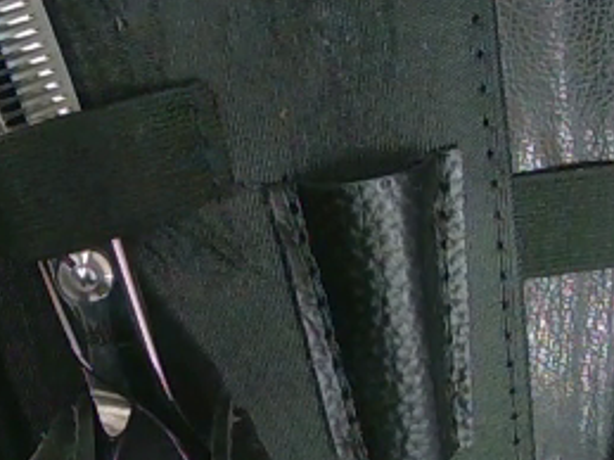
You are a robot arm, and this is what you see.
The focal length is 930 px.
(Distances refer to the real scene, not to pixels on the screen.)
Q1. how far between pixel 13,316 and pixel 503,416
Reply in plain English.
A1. I'd say 8.5 centimeters.

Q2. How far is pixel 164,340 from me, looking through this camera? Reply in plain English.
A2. 14.5 centimeters.

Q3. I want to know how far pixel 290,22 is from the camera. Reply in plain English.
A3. Looks like 13.7 centimeters.

